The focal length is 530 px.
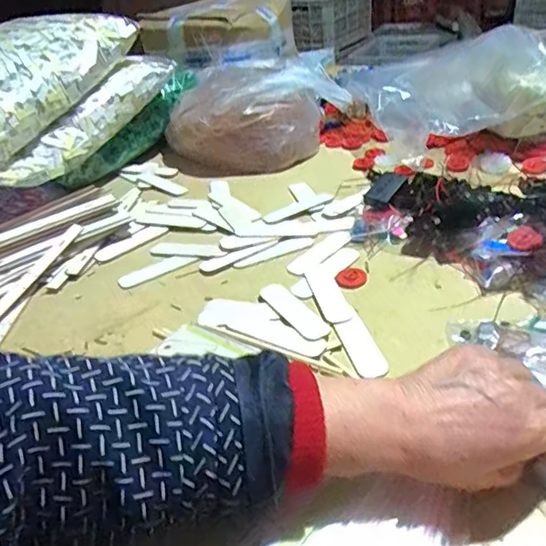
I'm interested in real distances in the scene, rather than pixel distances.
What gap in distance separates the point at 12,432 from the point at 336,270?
39.5 centimetres

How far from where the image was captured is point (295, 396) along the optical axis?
0.29m

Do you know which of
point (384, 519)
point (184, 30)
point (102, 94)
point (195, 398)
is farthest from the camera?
point (184, 30)

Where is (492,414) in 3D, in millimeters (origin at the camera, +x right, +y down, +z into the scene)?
(129, 83, 310)

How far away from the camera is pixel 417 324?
49.9 cm

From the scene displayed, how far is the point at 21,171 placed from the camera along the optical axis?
69.0 centimetres

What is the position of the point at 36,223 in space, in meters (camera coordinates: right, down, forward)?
(-0.292, -0.061, 0.651)

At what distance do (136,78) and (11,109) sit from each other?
0.712 ft

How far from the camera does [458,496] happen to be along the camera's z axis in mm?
348

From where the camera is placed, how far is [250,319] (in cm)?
52.7

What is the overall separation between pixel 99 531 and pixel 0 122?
557 millimetres

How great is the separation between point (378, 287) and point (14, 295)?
408 millimetres

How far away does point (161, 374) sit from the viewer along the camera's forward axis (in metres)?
0.29

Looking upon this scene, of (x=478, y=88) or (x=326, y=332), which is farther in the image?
(x=478, y=88)

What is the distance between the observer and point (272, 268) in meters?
0.60

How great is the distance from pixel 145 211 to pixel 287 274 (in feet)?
0.86

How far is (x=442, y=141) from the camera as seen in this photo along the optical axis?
0.82 metres

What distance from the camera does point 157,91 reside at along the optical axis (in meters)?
0.86

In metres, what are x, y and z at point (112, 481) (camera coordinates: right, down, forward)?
(-0.079, 0.103, 0.261)

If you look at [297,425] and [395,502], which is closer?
[297,425]

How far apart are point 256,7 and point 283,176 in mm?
465

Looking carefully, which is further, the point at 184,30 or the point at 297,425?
the point at 184,30

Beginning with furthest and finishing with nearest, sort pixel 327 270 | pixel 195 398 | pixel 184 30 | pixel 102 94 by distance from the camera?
pixel 184 30
pixel 102 94
pixel 327 270
pixel 195 398
